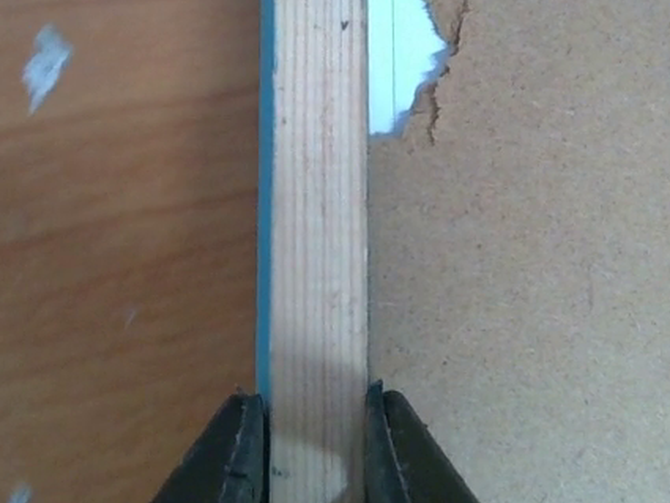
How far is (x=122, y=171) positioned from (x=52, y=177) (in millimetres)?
11

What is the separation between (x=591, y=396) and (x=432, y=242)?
0.043m

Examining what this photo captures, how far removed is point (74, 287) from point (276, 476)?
0.045 metres

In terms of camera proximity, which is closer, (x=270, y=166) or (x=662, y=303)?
(x=270, y=166)

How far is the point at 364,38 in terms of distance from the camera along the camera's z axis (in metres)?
0.093

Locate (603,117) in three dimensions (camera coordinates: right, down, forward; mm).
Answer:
(52, -26, 121)

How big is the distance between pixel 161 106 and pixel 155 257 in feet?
0.085

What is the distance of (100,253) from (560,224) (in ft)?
0.275

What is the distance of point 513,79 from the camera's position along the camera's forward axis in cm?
11.7

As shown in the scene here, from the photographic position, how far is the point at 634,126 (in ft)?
0.402

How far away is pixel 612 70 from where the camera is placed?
12.2 cm

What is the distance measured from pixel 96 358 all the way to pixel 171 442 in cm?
1.8

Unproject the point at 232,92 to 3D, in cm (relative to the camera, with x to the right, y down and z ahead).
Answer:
(-1.8, -2.8, 10.5)

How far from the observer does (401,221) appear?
11.2cm

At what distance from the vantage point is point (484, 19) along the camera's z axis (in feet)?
0.380

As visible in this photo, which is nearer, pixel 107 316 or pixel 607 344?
pixel 107 316

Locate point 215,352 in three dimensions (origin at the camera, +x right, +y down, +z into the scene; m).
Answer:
(-0.020, 0.017, 0.105)

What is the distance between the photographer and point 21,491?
0.098 meters

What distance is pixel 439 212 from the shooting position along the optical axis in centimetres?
11.4

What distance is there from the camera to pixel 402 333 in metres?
0.112

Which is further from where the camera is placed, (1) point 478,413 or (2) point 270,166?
(1) point 478,413
